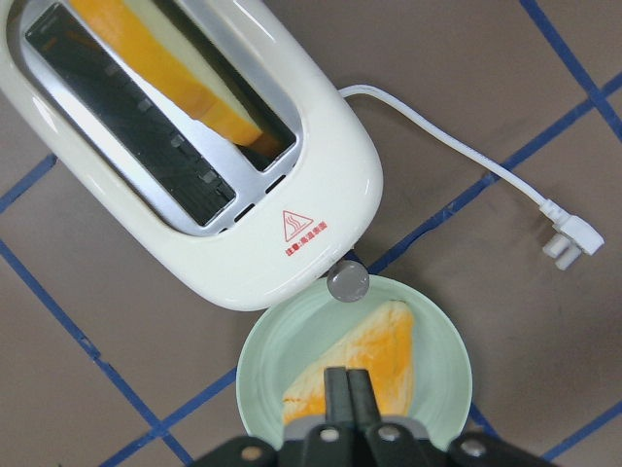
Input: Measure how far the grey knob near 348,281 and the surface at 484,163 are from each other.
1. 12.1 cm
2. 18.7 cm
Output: 2. 18.7 cm
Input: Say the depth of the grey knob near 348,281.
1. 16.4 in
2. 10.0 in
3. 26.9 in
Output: 2. 10.0 in
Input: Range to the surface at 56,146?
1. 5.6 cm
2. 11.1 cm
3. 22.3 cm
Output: 3. 22.3 cm
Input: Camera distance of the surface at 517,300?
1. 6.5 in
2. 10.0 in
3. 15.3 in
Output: 3. 15.3 in
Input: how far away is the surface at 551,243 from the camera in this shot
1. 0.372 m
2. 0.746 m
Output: 1. 0.372 m
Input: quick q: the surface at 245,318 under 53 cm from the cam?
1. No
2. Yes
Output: 2. Yes
